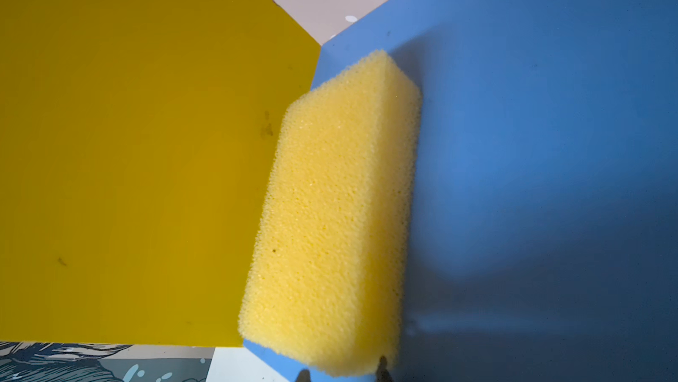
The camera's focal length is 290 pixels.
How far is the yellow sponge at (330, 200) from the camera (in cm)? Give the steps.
Real span ≈ 10.4 cm
Edges: (315, 367), (343, 72)
Apparent span = √((343 − 315)² + (367 − 72)²) = 296 px
Depth = focal length × real span ÷ apparent span = 290 × 10.4 ÷ 296 = 10.2 cm
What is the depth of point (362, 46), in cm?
17.2
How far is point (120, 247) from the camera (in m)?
0.131
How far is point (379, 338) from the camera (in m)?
0.092
